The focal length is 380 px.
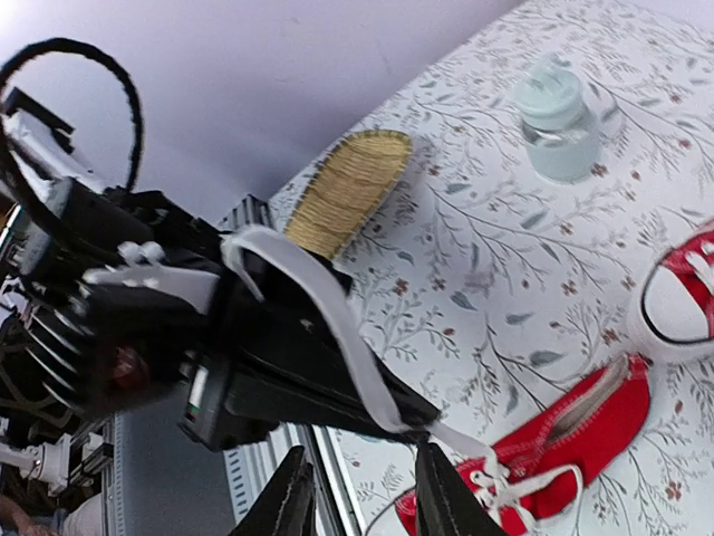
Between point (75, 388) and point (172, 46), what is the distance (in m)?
0.638

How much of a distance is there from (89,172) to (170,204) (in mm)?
94

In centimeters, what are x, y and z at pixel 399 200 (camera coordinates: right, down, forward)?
(5.2, -8.2, 47.8)

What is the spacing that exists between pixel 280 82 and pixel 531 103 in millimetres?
475

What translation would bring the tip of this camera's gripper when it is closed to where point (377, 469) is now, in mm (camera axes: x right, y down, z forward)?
(16, 136, 224)

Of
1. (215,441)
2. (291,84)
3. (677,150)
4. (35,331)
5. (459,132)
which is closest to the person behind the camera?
(35,331)

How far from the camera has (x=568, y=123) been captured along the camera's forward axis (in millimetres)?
287

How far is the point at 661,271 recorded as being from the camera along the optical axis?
218mm

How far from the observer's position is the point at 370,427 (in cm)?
12.8

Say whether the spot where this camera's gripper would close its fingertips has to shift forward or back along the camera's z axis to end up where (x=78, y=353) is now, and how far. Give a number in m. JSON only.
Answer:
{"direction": "back", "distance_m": 0.021}

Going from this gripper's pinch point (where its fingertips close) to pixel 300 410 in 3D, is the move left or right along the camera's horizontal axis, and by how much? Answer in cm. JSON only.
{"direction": "left", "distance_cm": 2.3}

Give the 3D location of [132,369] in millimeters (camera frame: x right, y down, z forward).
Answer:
(-64, 29, 92)

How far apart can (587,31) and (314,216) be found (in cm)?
50.6

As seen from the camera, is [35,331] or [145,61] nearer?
[35,331]

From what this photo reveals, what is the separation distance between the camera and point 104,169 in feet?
1.955

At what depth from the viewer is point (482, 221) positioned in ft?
1.273

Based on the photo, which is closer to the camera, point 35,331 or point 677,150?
point 35,331

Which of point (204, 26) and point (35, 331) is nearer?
point (35, 331)

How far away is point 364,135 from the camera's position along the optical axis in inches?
21.40

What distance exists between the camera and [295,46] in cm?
58.2

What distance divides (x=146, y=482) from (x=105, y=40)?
74.2 centimetres

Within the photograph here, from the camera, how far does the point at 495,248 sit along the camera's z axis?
36.2 centimetres

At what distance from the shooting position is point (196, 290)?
0.147m

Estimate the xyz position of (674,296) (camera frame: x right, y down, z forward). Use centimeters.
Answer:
(22.0, 2.2, 20.1)

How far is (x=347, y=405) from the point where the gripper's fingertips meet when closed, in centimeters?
4.0

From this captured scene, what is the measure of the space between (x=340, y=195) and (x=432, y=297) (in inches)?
9.10

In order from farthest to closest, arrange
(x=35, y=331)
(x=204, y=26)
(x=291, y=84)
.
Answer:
(x=291, y=84) → (x=204, y=26) → (x=35, y=331)
